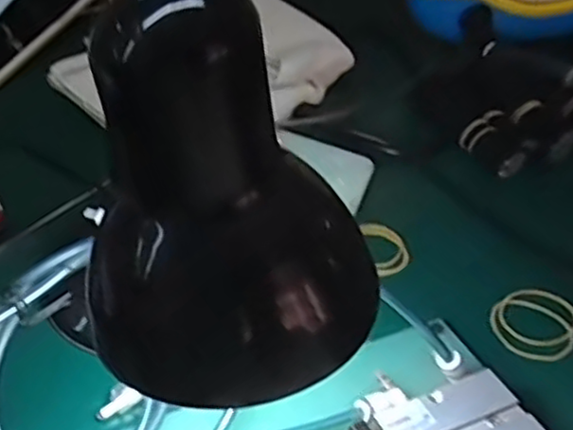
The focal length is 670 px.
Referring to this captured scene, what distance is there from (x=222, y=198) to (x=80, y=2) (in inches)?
22.55

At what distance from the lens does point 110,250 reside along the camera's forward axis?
237 millimetres

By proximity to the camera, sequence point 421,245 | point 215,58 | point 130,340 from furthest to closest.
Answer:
point 421,245 → point 130,340 → point 215,58

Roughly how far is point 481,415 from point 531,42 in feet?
1.352

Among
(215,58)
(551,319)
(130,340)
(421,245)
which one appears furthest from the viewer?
(421,245)

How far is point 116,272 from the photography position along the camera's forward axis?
23.4 cm

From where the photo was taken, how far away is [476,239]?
20.76 inches

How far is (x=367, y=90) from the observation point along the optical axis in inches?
25.98

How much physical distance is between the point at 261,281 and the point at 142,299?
0.138 feet

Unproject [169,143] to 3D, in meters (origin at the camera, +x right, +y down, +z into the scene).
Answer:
(-0.038, -0.022, 0.207)

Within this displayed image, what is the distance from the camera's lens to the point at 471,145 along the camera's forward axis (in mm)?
578

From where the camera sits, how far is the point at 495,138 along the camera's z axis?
22.46 inches

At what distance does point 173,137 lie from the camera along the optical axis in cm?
20.7

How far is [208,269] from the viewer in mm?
225

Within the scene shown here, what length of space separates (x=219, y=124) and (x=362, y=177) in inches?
13.78

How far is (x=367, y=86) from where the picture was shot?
0.661 m

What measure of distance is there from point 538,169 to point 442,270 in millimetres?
112

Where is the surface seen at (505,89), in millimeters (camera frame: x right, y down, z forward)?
(174, -103, 622)

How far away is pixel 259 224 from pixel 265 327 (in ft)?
0.123

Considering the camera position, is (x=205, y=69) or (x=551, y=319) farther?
(x=551, y=319)

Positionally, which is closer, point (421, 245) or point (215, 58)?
point (215, 58)

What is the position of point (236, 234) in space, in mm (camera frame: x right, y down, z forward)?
(-18, 7, 227)

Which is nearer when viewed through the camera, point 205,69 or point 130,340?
point 205,69
